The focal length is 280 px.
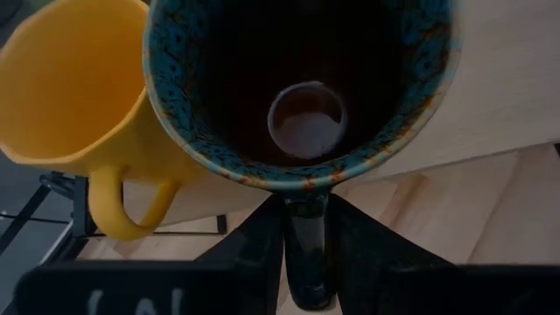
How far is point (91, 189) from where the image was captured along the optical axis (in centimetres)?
11.8

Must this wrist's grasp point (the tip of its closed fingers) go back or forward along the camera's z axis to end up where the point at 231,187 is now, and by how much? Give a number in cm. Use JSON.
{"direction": "forward", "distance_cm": 8.5}

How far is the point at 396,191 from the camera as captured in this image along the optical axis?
316mm

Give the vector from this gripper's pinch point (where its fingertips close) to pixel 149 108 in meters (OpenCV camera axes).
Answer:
(-0.063, -0.040, 0.003)

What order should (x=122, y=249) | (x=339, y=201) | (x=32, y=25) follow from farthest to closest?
(x=122, y=249)
(x=32, y=25)
(x=339, y=201)

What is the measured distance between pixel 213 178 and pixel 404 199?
218 millimetres

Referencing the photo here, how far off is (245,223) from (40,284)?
49mm

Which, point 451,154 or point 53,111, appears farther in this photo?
point 451,154

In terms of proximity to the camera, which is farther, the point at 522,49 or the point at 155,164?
the point at 522,49

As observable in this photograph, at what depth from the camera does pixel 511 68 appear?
184mm

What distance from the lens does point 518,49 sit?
187 millimetres

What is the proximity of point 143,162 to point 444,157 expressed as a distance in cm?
17.2

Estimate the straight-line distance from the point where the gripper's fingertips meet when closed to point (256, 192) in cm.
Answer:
8.6

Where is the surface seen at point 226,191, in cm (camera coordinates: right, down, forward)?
(-3.8, 2.1, 19.4)

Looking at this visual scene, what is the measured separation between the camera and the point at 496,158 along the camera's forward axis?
0.307 m

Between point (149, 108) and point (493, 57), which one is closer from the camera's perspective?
point (149, 108)

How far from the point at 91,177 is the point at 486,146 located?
215 millimetres

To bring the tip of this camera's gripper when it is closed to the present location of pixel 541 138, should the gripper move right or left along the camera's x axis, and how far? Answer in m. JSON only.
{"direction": "right", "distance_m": 0.147}

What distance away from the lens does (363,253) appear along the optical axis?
0.068 metres

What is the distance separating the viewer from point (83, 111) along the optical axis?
153mm

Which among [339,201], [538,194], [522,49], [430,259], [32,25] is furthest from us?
[538,194]

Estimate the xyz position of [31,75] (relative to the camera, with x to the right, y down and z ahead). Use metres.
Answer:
(-0.121, -0.041, 0.136)

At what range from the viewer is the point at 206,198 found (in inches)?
7.69

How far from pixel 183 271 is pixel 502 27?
252mm

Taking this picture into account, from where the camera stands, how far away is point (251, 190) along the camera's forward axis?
192 mm

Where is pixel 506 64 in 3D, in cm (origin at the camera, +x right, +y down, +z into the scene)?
(14.9, -6.4, 18.6)
